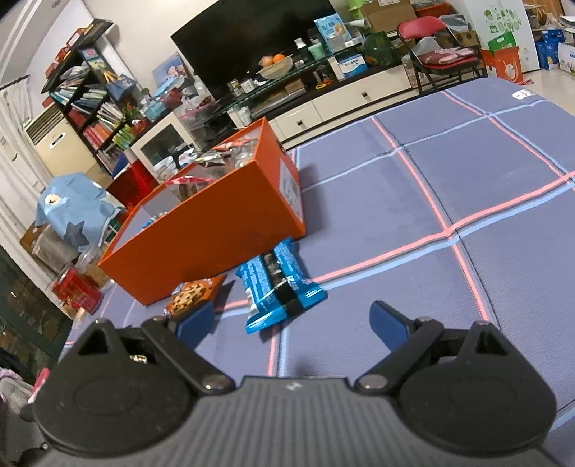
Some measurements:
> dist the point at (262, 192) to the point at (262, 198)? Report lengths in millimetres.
Around 6 millimeters.
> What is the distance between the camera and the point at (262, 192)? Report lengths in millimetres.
Its depth is about 253 millimeters.
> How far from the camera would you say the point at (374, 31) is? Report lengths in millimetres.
1161 millimeters or so.
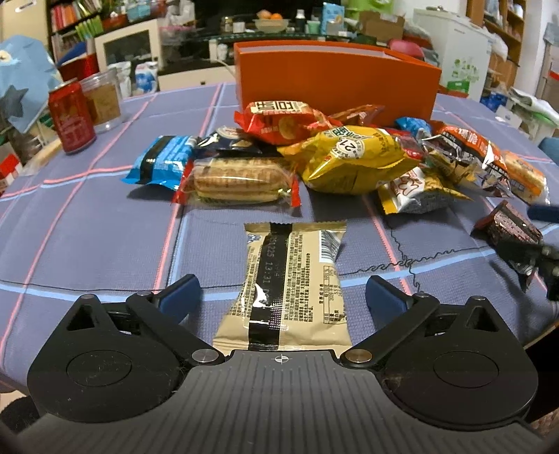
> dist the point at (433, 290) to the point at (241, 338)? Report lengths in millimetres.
Around 126 millimeters.
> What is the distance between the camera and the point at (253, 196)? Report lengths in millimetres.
Its depth is about 202 millimeters.
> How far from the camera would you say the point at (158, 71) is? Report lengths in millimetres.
1319 millimeters or so.
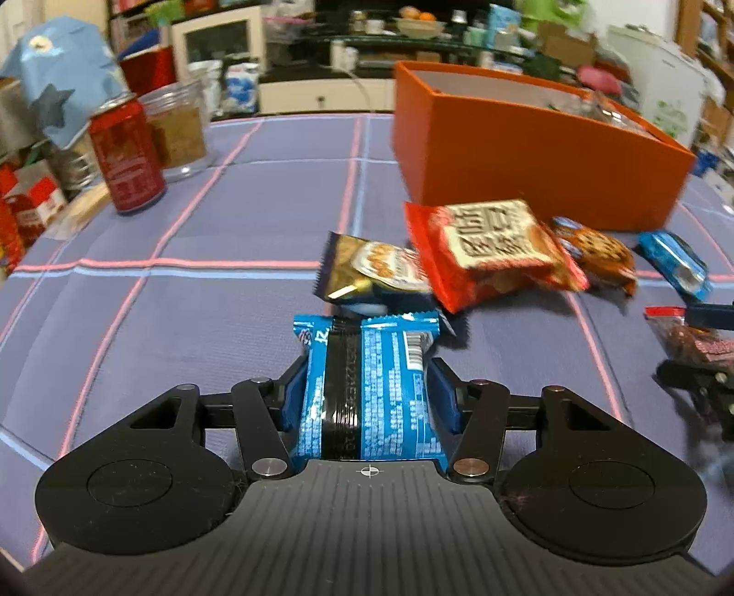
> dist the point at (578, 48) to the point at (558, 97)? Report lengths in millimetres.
Around 1500 millimeters.
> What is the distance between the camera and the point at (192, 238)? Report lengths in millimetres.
Its depth is about 249 millimeters.
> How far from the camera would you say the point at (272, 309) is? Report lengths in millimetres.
199 millimeters or so.
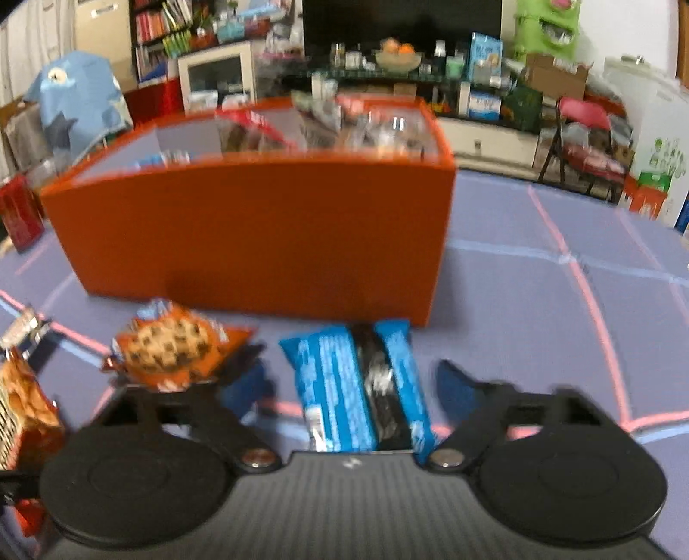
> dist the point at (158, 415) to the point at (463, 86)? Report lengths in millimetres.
Around 1502 millimeters.
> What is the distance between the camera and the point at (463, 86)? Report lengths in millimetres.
Its depth is about 1150 millimeters.
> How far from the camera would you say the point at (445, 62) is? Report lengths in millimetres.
1173 millimeters or so.
